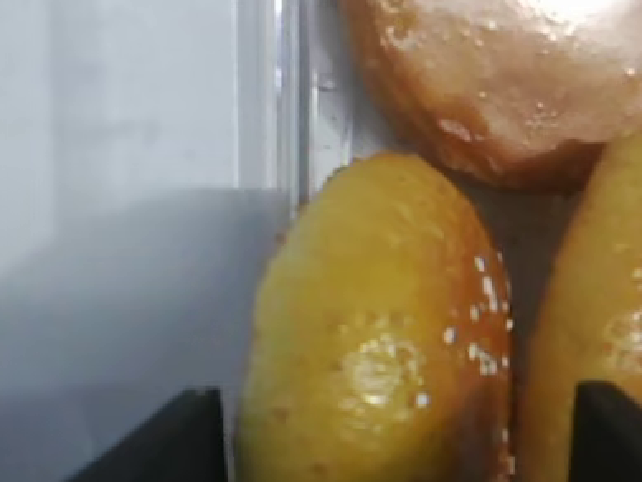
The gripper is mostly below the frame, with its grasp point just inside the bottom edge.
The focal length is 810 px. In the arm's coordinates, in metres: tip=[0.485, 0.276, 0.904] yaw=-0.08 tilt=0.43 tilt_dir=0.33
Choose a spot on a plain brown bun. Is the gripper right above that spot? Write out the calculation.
Plain brown bun: pixel (538, 27)
Spot straight below the gripper: (399, 474)
Offset right in the picture ≈ 0.056 m
Offset up in the picture ≈ 0.071 m
Picture right, in the arm's axes = (cos(yaw), sin(yaw)) = (cos(-0.08), sin(-0.08)) = (0.997, -0.080)
Picture up, in the arm's axes = (-sin(yaw), cos(yaw)) = (0.080, 0.997)
Move = offset right × picture right + offset up × picture up = 0.056 × (0.997, -0.080) + 0.071 × (0.080, 0.997) = (0.062, 0.066) m
Goal = tip + move = (0.485, 0.276) + (0.062, 0.066) = (0.547, 0.342) m
Distance to move = √(0.062² + 0.066²) = 0.091 m
Lined up (within 0.02 m)? 0.091 ≥ 0.02, so no
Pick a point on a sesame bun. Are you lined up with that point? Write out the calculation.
Sesame bun: pixel (372, 423)
Spot straight below the gripper: (399, 474)
Offset right in the picture ≈ -0.008 m
Offset up in the picture ≈ 0.012 m
Picture right, in the arm's axes = (cos(yaw), sin(yaw)) = (cos(-0.08), sin(-0.08)) = (0.997, -0.080)
Picture up, in the arm's axes = (-sin(yaw), cos(yaw)) = (0.080, 0.997)
Move = offset right × picture right + offset up × picture up = -0.008 × (0.997, -0.080) + 0.012 × (0.080, 0.997) = (-0.007, 0.013) m
Goal = tip + move = (0.485, 0.276) + (-0.007, 0.013) = (0.478, 0.289) m
Distance to move = √((-0.007)² + 0.013²) = 0.015 m
Lined up (within 0.02 m)? 0.015 < 0.02, so yes
